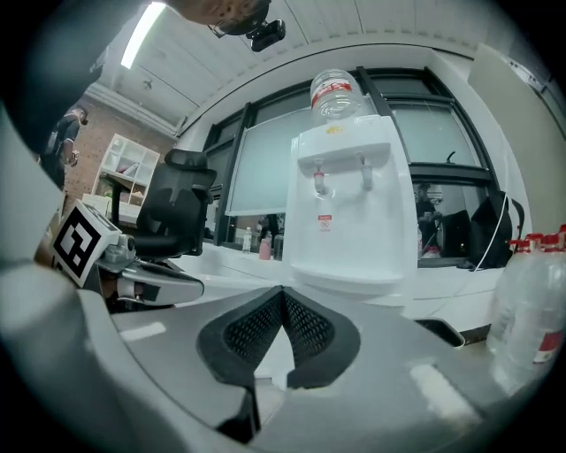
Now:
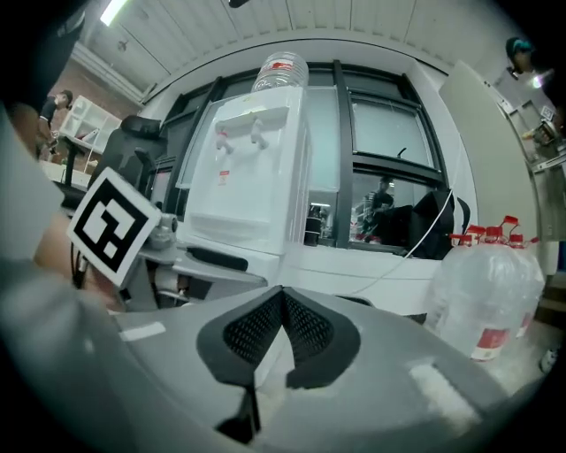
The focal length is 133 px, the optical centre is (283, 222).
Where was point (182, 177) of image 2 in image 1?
[230, 204]
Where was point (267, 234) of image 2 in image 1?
[399, 287]
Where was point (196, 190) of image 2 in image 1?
[293, 237]
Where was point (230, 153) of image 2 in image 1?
[325, 194]
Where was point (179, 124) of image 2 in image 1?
[217, 153]
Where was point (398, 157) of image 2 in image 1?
[446, 162]
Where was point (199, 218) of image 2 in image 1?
[313, 273]
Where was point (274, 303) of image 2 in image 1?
on the gripper
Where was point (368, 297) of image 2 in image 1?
[443, 317]
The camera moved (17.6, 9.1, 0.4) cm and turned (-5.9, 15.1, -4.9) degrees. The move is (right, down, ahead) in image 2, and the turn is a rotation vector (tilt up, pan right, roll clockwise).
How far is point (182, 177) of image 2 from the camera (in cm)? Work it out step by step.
Match in image 1: (230, 204)
Lens distortion: too large to triangulate
Estimated depth ≈ 121.3 cm
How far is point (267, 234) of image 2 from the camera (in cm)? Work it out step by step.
Match in image 1: (399, 287)
Lens distortion: too large to triangulate
Estimated depth ≈ 24.2 cm
